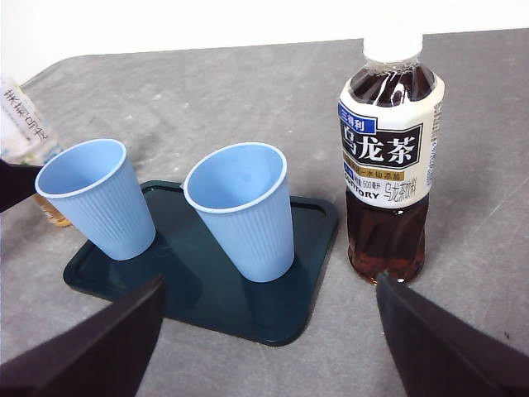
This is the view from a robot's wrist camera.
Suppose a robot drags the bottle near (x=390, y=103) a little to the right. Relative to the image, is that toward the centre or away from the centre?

away from the centre

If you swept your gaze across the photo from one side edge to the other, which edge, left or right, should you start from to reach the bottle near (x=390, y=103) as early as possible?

right

